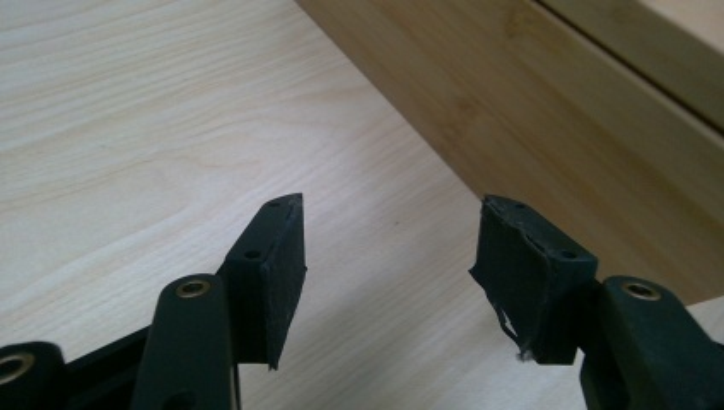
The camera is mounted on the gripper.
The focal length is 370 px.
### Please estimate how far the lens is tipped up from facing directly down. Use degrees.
about 30 degrees

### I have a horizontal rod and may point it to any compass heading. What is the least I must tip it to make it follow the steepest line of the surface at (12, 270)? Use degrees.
about 0 degrees

